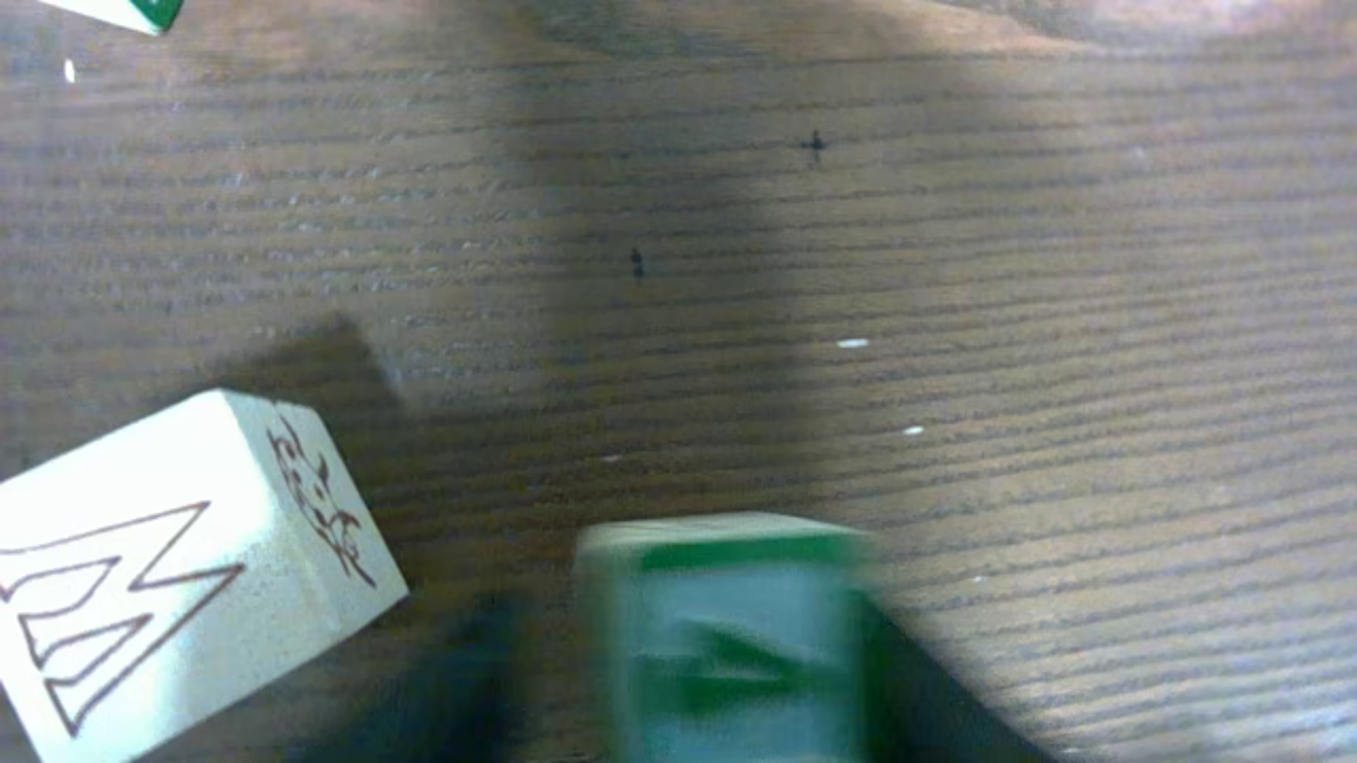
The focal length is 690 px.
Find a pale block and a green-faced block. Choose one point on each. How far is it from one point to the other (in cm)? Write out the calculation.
Pale block: at (200, 564), depth ≈ 6.9 cm
Green-faced block: at (724, 592), depth ≈ 7.9 cm
Difference in the image plane ≈ 5.4 cm
Depth difference = 7.9 - 6.9 = 1.0 cm
Distance = sqrt(difference in the image plane^2 + depth difference^2) = sqrt(5.4^2 + 1.0^2) = 5.5 cm
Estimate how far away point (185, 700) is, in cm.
6.8
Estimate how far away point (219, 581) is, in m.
0.069
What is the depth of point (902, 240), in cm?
11.9
